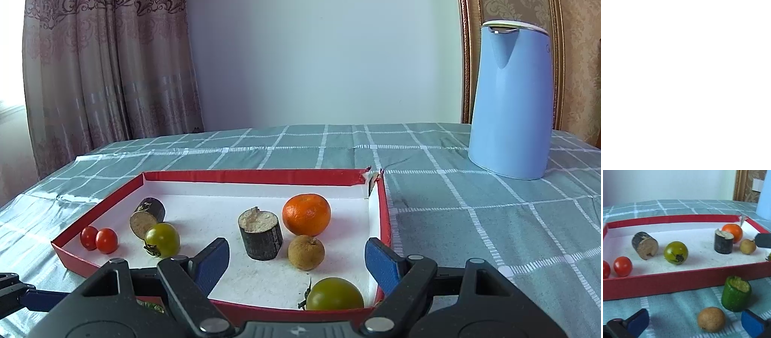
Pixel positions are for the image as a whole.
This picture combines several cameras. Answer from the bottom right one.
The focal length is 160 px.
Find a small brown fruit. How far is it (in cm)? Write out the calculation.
Location: (711, 319)
Edge pixels: (711, 306), (711, 332)
Apparent size = 332 - 306 = 26 px
Physical size: about 2.5 cm
Depth = focal length * physical size / apparent size = 160 * 2.5 / 26 = 15.4 cm
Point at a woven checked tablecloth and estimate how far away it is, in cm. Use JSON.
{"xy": [678, 207], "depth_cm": 49.8}
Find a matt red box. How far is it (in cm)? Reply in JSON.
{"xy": [666, 286], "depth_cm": 17.5}
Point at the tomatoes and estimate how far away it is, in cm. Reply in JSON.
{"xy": [622, 266], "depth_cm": 18.9}
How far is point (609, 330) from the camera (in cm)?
8.0
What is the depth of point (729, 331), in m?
0.15
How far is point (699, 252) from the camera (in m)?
0.27
